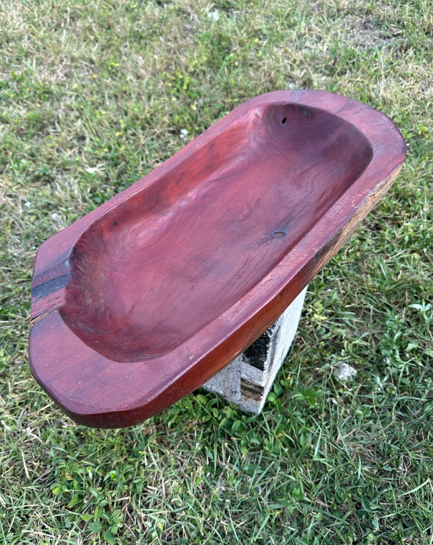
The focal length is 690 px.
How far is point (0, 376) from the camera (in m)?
1.28
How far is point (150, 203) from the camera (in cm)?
109.6
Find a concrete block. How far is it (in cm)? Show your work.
Position in the image: (258, 363)
Endpoints: (229, 401), (306, 286)
Size in pixels = √((306 - 229)² + (401 - 286)²) = 138 px
Physical size ≈ 22.8 cm
Distance = focal length × physical size / size in pixels = 690 × 22.8 / 138 = 114.0 cm
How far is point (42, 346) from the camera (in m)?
0.88
